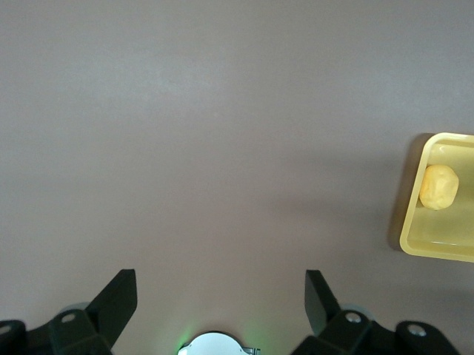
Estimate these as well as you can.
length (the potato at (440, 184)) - 0.091 metres.
